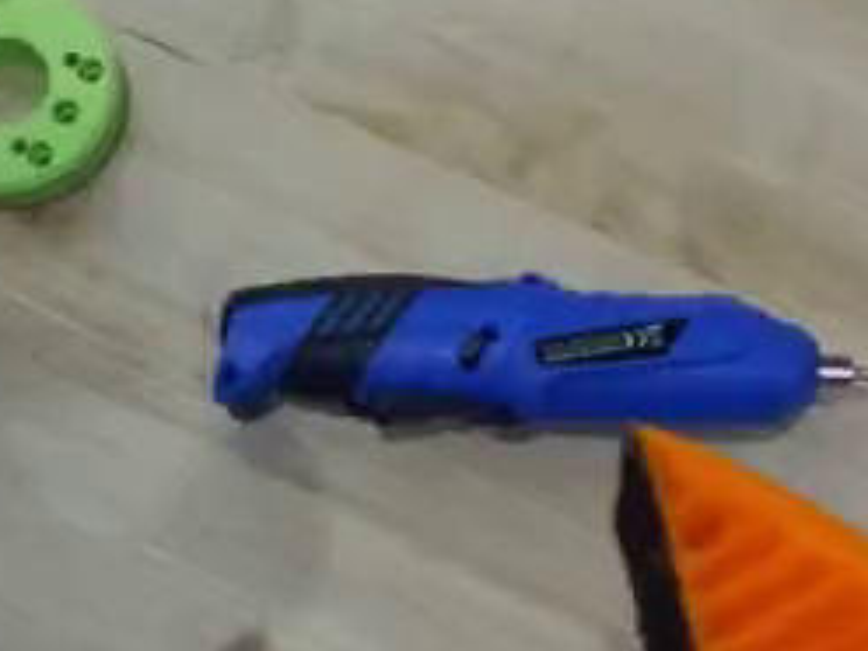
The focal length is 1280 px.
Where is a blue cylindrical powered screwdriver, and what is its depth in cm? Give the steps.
Location: (390, 348)
Edges: (223, 344), (849, 359)
Size in pixels = √((849 - 223)² + (359 - 344)²) = 626 px
True size ≈ 21.8 cm
Distance from the camera = focal length · true size / size in pixels = 1280 · 21.8 / 626 = 44.6 cm
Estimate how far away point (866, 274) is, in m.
0.469
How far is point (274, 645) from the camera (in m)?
0.444
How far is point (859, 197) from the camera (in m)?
0.477
